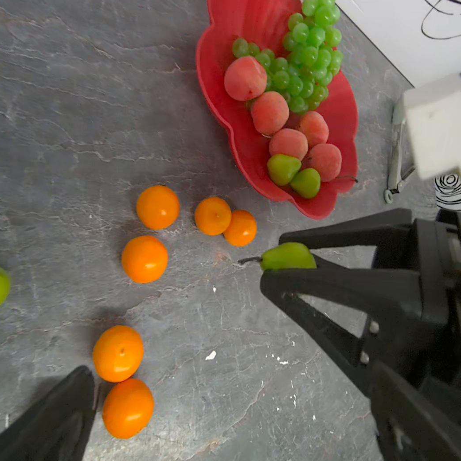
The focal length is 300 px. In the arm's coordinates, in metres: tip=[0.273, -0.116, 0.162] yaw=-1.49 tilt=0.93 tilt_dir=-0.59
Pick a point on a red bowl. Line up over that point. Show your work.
Red bowl: at (252, 6)
Going straight down, the gripper lands at: (93, 321)
Offset right in the image ≈ 0.132 m
Offset up in the image ≈ 0.304 m
Image right, in the arm's axes = (cos(yaw), sin(yaw)) = (cos(-1.49), sin(-1.49)) = (0.081, -0.997)
Image up, in the arm's axes = (-sin(yaw), cos(yaw)) = (0.997, 0.081)
Move = offset right · image right + offset up · image up = 0.132 · (0.081, -0.997) + 0.304 · (0.997, 0.081) = (0.314, -0.107) m
Target = tip + move = (0.273, -0.116) + (0.314, -0.107) = (0.587, -0.223) m
Length of the move = √(0.314² + (-0.107)²) = 0.332 m
Lined up already (within 0.02 m)? 0.332 ≥ 0.02, so no
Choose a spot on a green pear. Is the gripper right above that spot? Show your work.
Green pear: at (282, 165)
Going straight down, the gripper lands at: (93, 321)
Offset right in the image ≈ 0.165 m
Offset up in the image ≈ 0.135 m
Image right, in the arm's axes = (cos(yaw), sin(yaw)) = (cos(-1.49), sin(-1.49)) = (0.081, -0.997)
Image up, in the arm's axes = (-sin(yaw), cos(yaw)) = (0.997, 0.081)
Move = offset right · image right + offset up · image up = 0.165 · (0.081, -0.997) + 0.135 · (0.997, 0.081) = (0.148, -0.154) m
Target = tip + move = (0.273, -0.116) + (0.148, -0.154) = (0.421, -0.270) m
Length of the move = √(0.148² + (-0.154)²) = 0.214 m
Lined up (within 0.02 m)? 0.214 ≥ 0.02, so no
